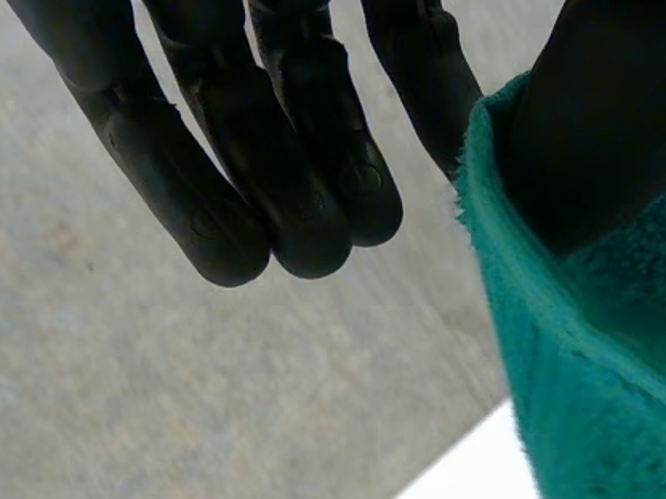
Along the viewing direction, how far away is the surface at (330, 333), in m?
0.653 m.
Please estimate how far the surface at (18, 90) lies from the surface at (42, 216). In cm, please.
11.6 cm.
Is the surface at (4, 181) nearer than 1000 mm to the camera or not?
Yes.
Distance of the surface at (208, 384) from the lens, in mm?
624 mm.
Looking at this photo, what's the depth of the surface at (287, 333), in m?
0.644 m.
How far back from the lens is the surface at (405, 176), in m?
0.683 m.
